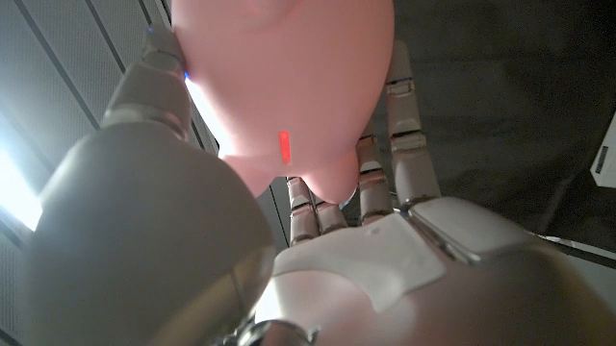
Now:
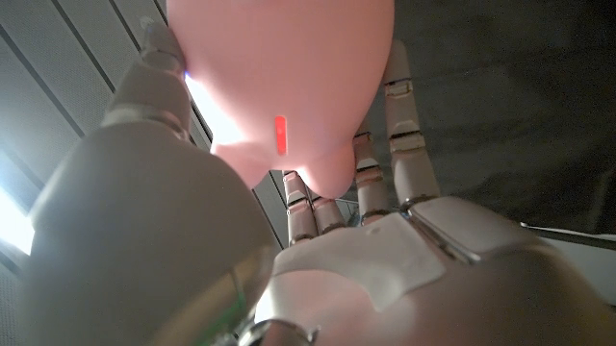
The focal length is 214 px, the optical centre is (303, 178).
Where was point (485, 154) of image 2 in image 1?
[469, 147]
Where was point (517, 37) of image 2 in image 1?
[518, 33]
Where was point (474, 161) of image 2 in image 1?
[458, 154]
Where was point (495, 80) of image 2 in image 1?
[490, 74]
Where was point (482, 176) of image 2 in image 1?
[462, 169]
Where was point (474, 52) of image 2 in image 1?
[475, 43]
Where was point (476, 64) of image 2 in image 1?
[476, 56]
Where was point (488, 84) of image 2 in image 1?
[483, 77]
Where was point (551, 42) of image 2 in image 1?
[548, 44]
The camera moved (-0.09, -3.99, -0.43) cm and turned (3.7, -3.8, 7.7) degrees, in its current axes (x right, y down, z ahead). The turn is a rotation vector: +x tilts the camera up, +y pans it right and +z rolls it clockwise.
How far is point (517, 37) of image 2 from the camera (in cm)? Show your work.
In image 1: (518, 33)
Lens distortion: small, but non-square pixels can throw off triangulation
Estimated depth ≈ 41.4 cm
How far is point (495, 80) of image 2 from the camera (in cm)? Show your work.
In image 1: (490, 74)
Lens distortion: small, but non-square pixels can throw off triangulation
Estimated depth ≈ 45.4 cm
